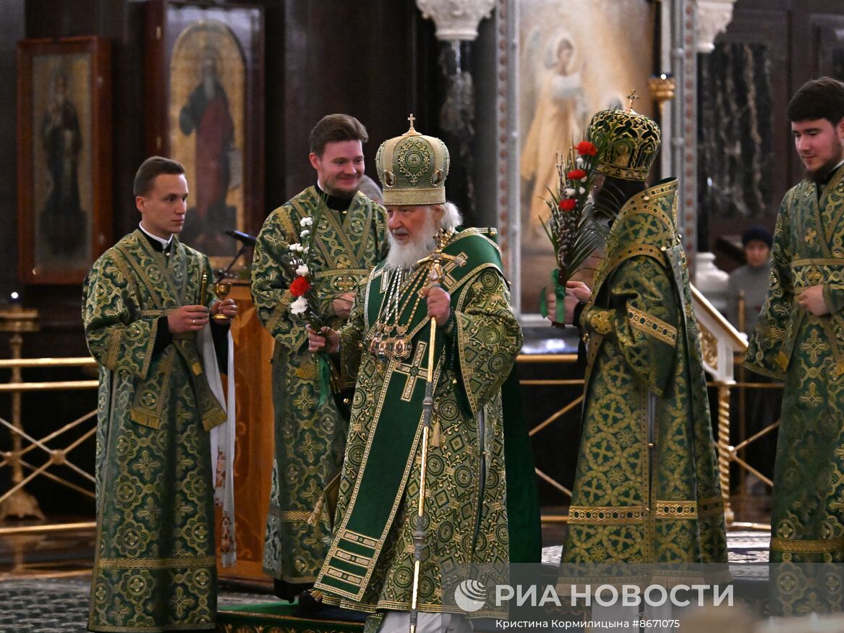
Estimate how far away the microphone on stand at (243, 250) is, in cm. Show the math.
Opposite edges: (227, 229), (220, 281)
True size ≈ 21.2 cm
Apparent size = √((227 - 220)² + (281 - 229)²) = 52 px
Focal length ≈ 3440 px
Distance = focal length · true size / apparent size = 3440 · 21.2 / 52 = 1402.5 cm
